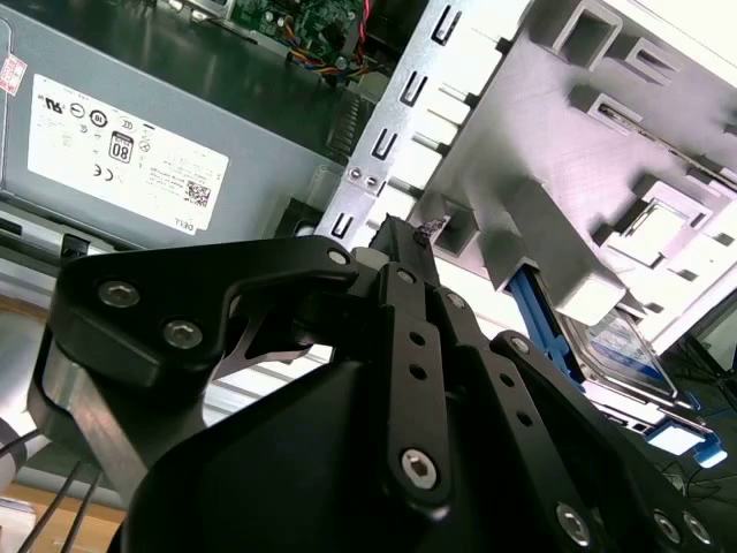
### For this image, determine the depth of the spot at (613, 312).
Roughly 13.8 inches.

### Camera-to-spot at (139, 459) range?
Roughly 2.6 inches.

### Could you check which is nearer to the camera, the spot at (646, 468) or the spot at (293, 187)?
The spot at (646, 468).

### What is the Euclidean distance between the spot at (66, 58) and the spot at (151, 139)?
Roughly 1.5 inches.

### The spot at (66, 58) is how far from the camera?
Roughly 6.6 inches.

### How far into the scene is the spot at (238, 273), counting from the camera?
Roughly 3.7 inches.

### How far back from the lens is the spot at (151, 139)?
Roughly 7.2 inches.

